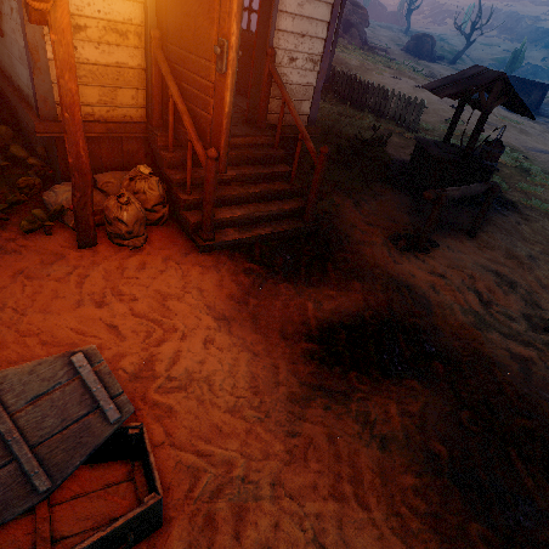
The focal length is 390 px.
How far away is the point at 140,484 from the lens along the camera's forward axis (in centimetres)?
230

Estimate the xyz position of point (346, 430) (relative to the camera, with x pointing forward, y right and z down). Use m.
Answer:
(2.91, 0.56, 1.22)

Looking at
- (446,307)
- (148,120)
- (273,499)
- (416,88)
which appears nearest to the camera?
(273,499)

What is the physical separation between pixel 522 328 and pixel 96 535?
468 centimetres

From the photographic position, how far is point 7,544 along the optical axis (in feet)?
6.47

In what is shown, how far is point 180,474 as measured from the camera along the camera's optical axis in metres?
2.42

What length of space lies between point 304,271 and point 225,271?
969mm

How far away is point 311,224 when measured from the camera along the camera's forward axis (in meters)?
5.58

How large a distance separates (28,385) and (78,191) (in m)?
2.44

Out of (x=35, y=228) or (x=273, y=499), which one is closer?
(x=273, y=499)

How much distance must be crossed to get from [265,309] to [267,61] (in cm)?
361

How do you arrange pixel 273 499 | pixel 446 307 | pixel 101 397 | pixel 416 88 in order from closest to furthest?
pixel 101 397 → pixel 273 499 → pixel 446 307 → pixel 416 88

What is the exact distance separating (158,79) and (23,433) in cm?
417

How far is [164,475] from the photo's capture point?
240 centimetres

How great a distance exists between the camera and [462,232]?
6.68 metres

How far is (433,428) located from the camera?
10.0 feet

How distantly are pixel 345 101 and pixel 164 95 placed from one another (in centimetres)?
1221

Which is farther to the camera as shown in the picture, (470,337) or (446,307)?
(446,307)

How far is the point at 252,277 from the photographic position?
4426 millimetres

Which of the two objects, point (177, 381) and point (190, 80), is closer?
point (177, 381)

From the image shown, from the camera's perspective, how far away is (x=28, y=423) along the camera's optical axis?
206cm

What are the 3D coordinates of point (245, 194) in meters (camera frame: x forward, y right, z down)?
(5.21, -0.37, -1.03)

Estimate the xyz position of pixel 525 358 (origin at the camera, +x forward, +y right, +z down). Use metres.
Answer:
(4.04, 2.71, 0.92)
